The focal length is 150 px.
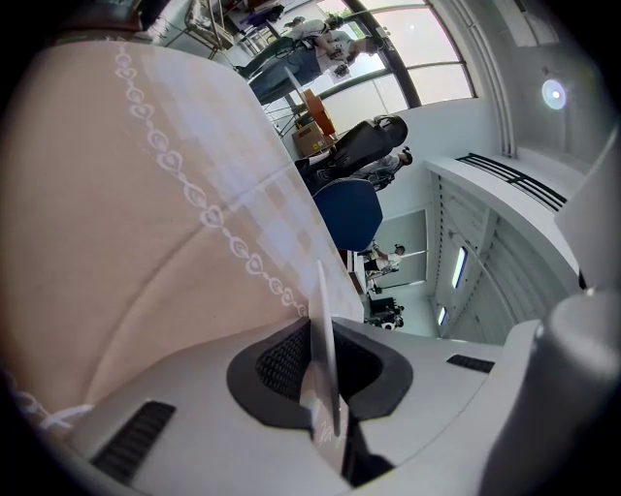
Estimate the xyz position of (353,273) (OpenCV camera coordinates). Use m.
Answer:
(0.398, 0.262, 1.343)

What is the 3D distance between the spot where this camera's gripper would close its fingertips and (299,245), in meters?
0.094

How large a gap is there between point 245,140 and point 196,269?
14.1cm

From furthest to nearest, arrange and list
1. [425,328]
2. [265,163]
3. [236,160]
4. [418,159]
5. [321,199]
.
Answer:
[425,328]
[418,159]
[321,199]
[265,163]
[236,160]

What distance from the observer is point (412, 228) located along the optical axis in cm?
345.2

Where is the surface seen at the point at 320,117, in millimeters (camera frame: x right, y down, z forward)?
(51, -734, 672)

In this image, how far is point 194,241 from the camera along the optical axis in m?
0.077

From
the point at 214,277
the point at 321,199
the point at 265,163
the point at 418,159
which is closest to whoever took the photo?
the point at 214,277

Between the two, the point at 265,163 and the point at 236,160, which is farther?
the point at 265,163

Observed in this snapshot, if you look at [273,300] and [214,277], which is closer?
[214,277]

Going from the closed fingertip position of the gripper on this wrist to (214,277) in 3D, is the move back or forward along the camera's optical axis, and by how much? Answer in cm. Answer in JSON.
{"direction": "back", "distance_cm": 2.6}

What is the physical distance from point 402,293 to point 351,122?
568.2cm

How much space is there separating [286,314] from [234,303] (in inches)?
2.20

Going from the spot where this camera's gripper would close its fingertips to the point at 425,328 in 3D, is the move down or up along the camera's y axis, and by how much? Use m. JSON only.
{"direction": "down", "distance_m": 2.666}

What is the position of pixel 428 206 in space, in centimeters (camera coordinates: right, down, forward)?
(288.0, -97.6, 298.5)

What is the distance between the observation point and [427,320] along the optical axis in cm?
384.2

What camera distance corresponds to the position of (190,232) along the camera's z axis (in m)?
0.075

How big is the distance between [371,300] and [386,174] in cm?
477.0

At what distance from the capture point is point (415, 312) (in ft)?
13.877

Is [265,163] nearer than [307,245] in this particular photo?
Yes

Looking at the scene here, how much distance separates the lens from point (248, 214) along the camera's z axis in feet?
0.392

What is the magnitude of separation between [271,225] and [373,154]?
2.599 ft

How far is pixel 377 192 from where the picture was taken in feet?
10.106

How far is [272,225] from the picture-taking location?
0.144 metres

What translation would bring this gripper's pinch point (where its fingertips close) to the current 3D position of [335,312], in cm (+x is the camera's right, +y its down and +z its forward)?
(3.1, 5.7, 11.9)

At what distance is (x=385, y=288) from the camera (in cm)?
509.7

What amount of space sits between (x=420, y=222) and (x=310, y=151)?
322.4 centimetres
